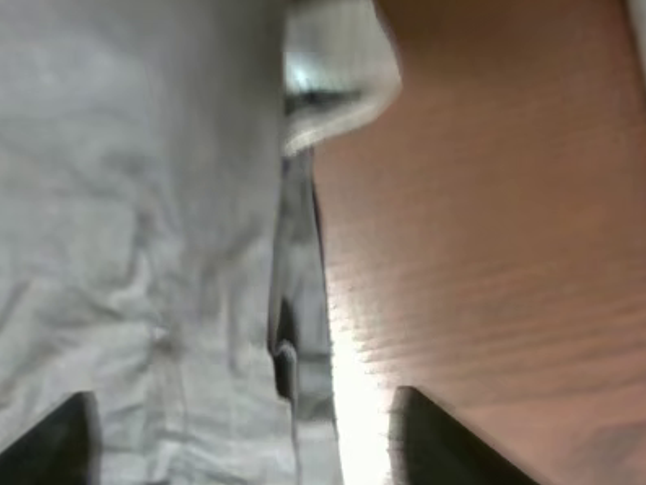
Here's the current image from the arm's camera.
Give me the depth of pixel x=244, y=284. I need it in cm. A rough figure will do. Somewhere near 20 cm.
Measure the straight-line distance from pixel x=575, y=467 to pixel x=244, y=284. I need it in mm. That's roughly 148 mm.
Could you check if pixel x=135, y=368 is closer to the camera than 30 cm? Yep.
